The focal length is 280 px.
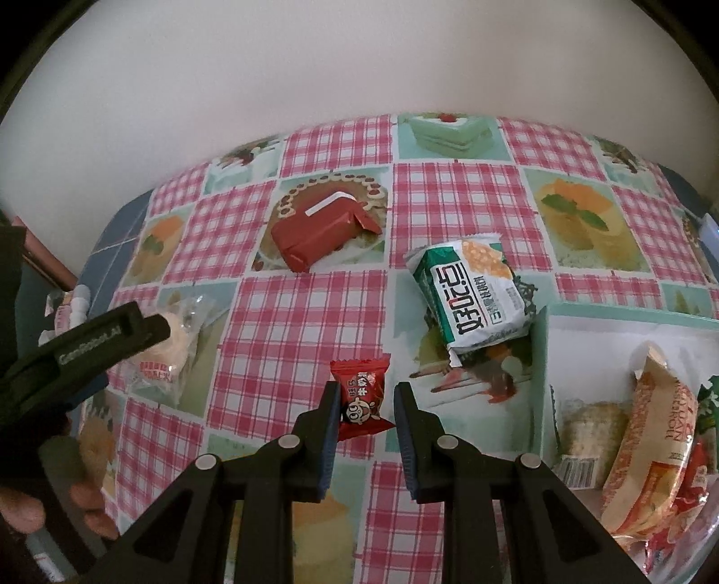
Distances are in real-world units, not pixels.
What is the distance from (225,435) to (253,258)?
5.82 inches

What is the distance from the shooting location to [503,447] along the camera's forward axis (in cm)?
12.8

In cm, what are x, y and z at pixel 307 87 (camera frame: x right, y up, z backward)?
(-7.3, 29.6, -26.1)

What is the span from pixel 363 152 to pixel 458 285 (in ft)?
0.624

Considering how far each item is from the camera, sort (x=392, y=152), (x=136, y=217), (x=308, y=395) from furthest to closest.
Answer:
(x=136, y=217), (x=392, y=152), (x=308, y=395)

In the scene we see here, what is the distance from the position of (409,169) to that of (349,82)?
0.165 m

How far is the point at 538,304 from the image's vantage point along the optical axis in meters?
0.159

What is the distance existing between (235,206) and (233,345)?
0.166 meters

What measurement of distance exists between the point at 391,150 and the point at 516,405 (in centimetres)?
25.1

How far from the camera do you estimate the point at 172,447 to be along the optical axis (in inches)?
6.37

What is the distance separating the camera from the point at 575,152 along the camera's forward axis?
0.665 feet

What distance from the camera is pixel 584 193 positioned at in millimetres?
187

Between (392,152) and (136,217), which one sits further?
(136,217)

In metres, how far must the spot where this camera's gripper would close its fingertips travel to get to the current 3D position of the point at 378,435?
0.035

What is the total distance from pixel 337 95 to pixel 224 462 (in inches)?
15.16

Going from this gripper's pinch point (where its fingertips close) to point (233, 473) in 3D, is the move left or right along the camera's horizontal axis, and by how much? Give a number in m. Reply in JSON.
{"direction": "left", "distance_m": 0.038}

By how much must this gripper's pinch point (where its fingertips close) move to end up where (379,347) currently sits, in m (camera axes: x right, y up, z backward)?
(0.008, 0.017, -0.040)

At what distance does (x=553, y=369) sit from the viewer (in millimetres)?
133

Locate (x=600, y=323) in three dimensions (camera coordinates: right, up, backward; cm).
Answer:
(15.1, -0.4, -12.8)

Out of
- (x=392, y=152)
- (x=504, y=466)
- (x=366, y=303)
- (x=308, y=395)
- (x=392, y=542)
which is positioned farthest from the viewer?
(x=392, y=152)

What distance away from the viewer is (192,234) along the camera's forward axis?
10.57 inches

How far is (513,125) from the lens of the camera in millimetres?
225

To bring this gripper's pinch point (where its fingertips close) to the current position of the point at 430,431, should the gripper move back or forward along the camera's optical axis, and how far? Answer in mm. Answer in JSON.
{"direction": "back", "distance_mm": 48}

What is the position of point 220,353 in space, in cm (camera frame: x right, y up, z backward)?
(-11.0, -2.9, -19.0)

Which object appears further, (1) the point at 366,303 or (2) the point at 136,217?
(2) the point at 136,217

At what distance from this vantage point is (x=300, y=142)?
10.53 inches

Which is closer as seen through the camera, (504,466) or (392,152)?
(504,466)
